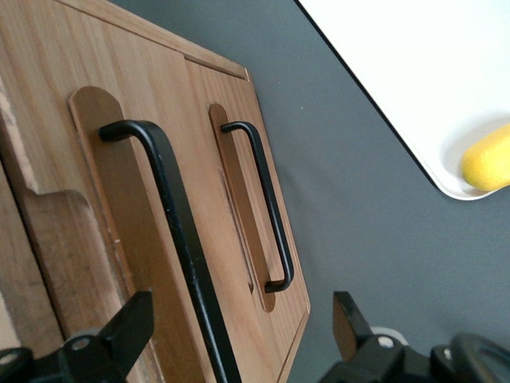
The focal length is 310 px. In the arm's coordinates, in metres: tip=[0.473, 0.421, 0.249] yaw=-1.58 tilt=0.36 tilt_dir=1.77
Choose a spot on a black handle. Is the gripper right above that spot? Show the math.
Black handle: at (273, 286)
Where the gripper would land: (323, 193)
Error right in the picture ≈ -0.025 m
Error up in the picture ≈ -0.068 m
Picture right, in the arm's axes = (cos(yaw), sin(yaw)) = (cos(-1.58), sin(-1.58)) = (-0.009, -1.000)
Picture up, in the arm's axes = (-sin(yaw), cos(yaw)) = (1.000, -0.009)
Move = error right × picture right + error up × picture up = -0.025 × (-0.009, -1.000) + (-0.068) × (1.000, -0.009) = (-0.068, 0.026) m
Target = tip + move = (0.473, 0.421) + (-0.068, 0.026) = (0.405, 0.447) m
Distance to move = √((-0.068)² + 0.026²) = 0.073 m
Lined up (within 0.02 m)? 0.073 ≥ 0.02, so no
